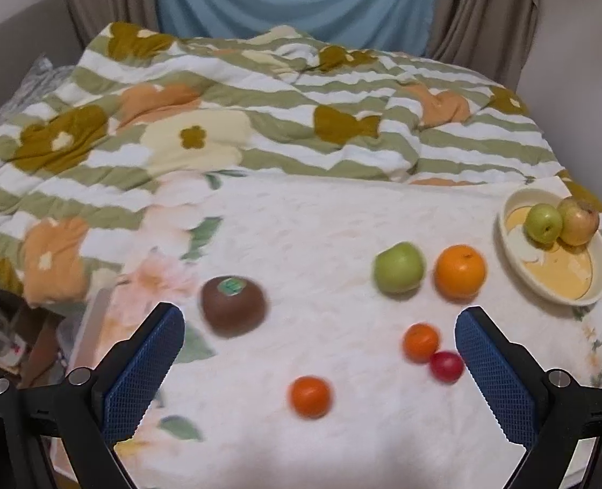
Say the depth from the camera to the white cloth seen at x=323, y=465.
23.8 cm
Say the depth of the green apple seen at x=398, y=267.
31.2 cm
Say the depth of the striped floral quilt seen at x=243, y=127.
76.4 cm
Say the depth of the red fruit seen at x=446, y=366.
27.0 cm
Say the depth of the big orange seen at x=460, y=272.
30.6 cm
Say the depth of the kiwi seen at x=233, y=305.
29.1 cm
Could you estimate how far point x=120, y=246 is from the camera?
58.3 cm
